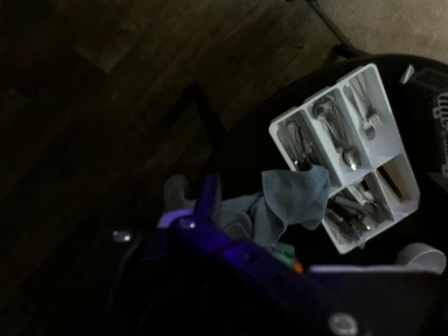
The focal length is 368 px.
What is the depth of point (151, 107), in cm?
132.9
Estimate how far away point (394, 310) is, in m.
0.084
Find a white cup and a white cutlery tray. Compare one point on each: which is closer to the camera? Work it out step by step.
White cup: pixel (422, 258), depth ≈ 120.6 cm
White cutlery tray: pixel (372, 160), depth ≈ 90.2 cm
Depths: 90.2 < 120.6
Answer: white cutlery tray
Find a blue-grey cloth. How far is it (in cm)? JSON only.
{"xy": [294, 196], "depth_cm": 88.8}
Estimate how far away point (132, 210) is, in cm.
148.1
